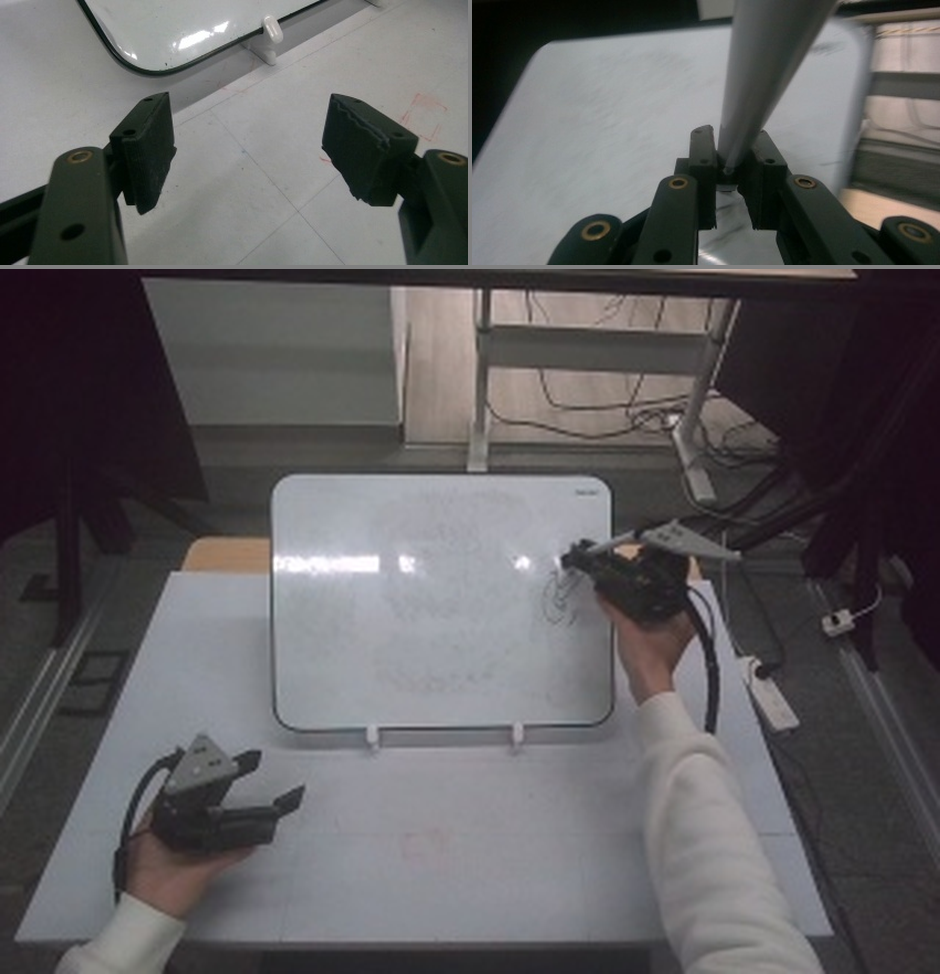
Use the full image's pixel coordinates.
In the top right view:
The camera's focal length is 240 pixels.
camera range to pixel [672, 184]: 7.1 cm
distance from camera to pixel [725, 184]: 9.6 cm
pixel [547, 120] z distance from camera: 24.5 cm
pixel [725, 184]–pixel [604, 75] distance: 17.3 cm
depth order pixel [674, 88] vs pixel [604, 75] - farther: pixel [604, 75]
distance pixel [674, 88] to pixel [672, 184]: 10.6 cm
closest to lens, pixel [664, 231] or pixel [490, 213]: pixel [664, 231]
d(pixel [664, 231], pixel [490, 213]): 28.4 cm
